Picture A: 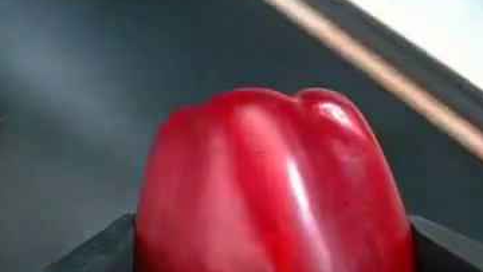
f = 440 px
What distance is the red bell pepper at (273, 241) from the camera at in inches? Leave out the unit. 3.0
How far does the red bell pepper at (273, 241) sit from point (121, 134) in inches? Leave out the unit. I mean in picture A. 11.9
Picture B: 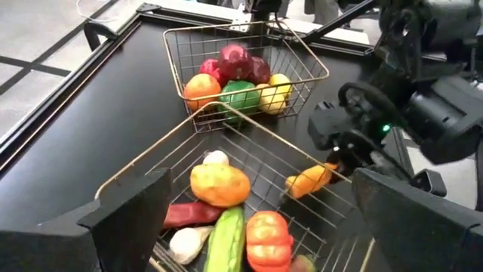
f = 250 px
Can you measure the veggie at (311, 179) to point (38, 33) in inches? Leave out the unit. 109.3
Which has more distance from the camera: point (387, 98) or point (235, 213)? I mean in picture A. point (387, 98)
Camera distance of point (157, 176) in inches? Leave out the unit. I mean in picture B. 3.7
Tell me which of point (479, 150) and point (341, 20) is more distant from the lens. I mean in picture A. point (341, 20)
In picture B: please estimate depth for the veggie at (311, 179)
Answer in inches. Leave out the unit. 15.1
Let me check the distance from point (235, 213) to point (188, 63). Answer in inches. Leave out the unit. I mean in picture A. 11.6
